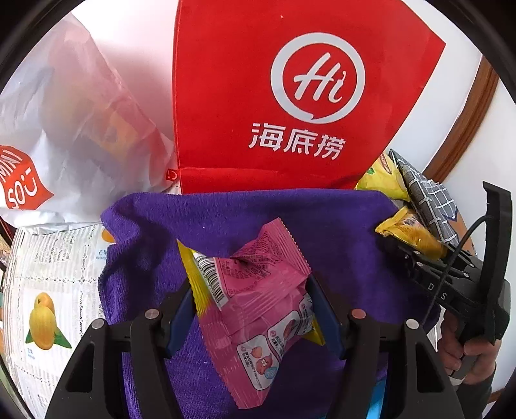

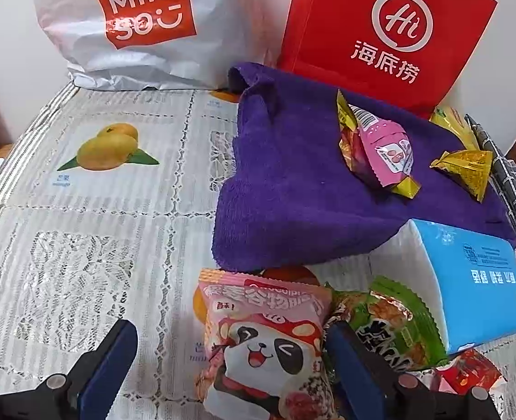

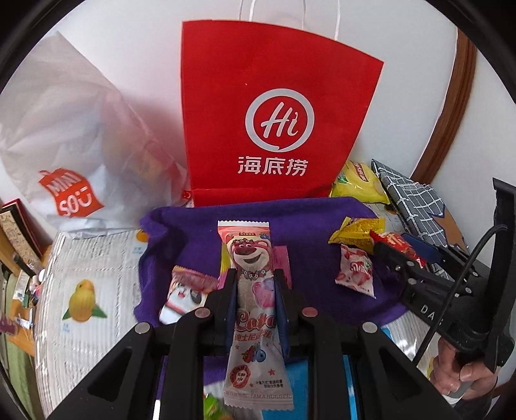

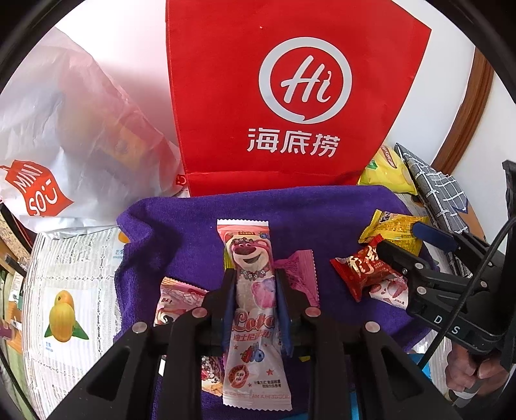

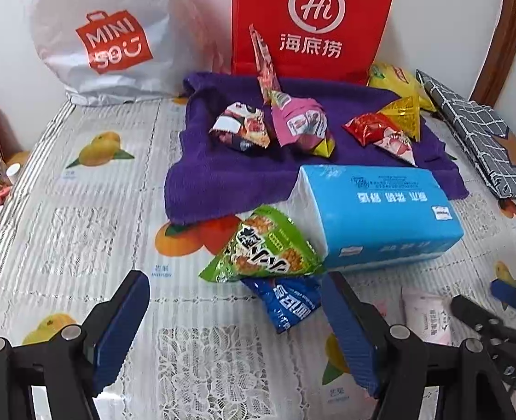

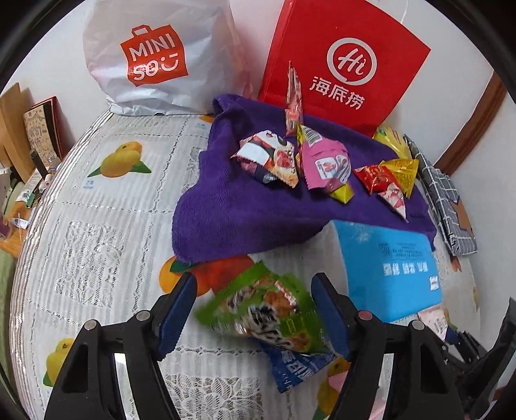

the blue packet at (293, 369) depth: 113 millimetres.
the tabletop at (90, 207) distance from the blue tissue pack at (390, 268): 285 millimetres.
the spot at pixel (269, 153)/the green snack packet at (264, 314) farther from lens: The spot at pixel (269, 153).
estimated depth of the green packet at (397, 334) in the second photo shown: 107 millimetres.
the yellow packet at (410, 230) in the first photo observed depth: 174 millimetres.
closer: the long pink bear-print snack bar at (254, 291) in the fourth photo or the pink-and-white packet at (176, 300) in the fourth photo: The long pink bear-print snack bar.
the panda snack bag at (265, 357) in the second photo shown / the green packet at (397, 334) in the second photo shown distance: 63 millimetres.
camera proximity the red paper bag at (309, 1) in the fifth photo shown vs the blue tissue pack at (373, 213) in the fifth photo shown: The blue tissue pack.
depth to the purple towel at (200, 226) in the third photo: 269 millimetres.
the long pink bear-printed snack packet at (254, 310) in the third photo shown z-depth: 102 millimetres.
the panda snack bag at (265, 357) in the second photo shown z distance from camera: 93 millimetres.
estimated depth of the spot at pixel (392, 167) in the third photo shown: 467 millimetres.
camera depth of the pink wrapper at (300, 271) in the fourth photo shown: 172 millimetres.
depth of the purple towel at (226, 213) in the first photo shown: 192 millimetres.
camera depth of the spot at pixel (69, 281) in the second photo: 138 millimetres.
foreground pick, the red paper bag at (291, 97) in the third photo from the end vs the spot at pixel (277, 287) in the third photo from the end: The spot at pixel (277, 287) in the third photo from the end.
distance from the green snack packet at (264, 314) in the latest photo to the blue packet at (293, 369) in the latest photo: 61 millimetres.
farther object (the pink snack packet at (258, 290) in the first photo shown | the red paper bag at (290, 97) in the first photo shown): The red paper bag.
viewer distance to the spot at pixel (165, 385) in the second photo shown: 118 millimetres.
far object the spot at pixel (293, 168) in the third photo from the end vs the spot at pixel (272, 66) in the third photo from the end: The spot at pixel (293, 168) in the third photo from the end.
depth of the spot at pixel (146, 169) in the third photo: 216 millimetres.
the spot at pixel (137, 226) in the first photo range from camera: 139 millimetres.
